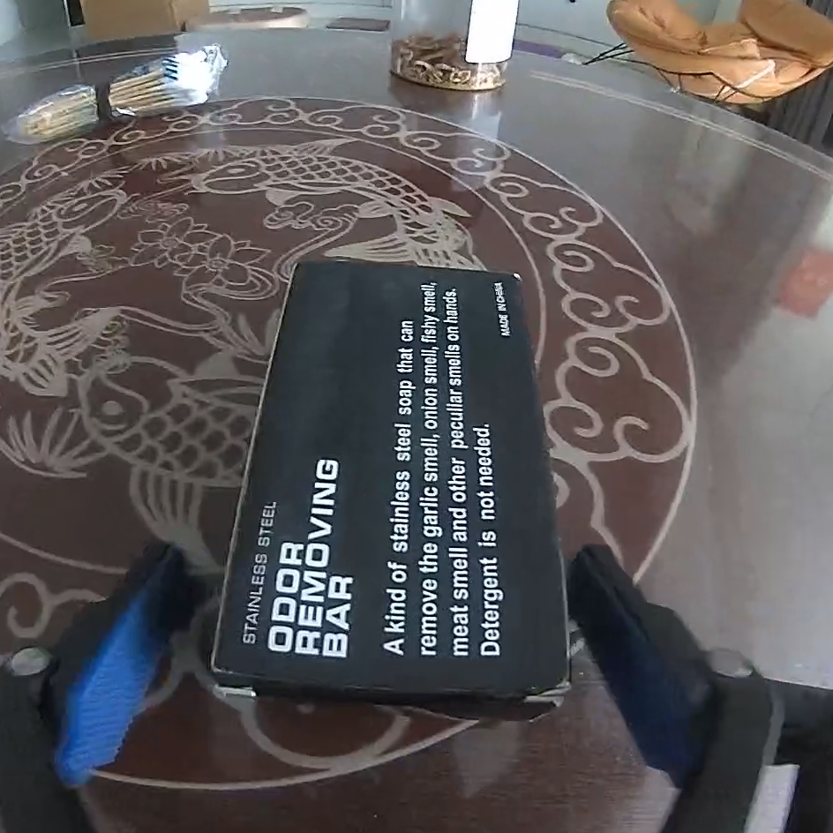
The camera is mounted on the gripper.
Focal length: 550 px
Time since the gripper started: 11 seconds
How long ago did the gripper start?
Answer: 11 seconds ago
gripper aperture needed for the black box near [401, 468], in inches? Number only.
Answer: 2.5
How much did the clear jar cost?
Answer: The photo can't tell me what the jar cost.
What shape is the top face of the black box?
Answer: Rectangular
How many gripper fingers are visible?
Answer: There are two gripper fingers visible.
